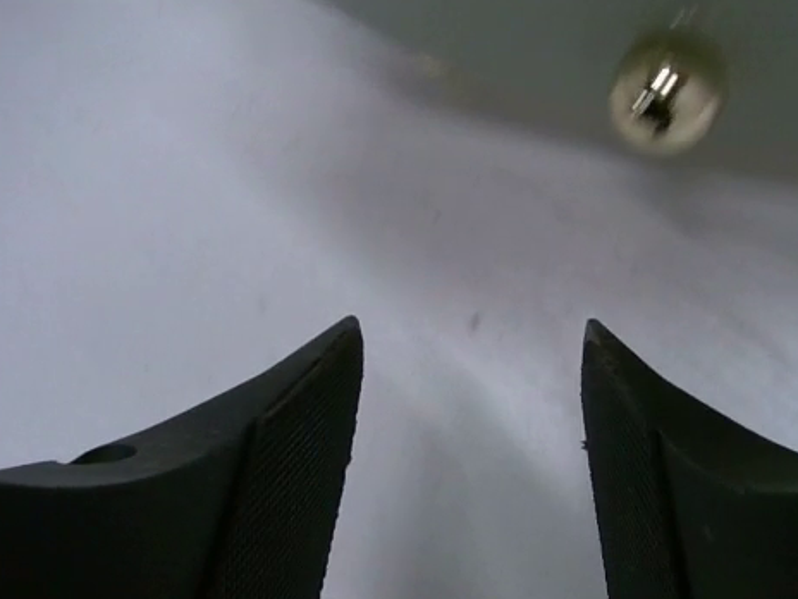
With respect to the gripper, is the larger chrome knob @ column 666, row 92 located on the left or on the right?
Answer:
Right
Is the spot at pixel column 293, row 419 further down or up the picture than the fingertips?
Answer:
Down
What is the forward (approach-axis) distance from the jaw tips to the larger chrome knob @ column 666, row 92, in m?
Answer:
0.024 metres
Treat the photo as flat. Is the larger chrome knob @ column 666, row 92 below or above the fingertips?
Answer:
Above
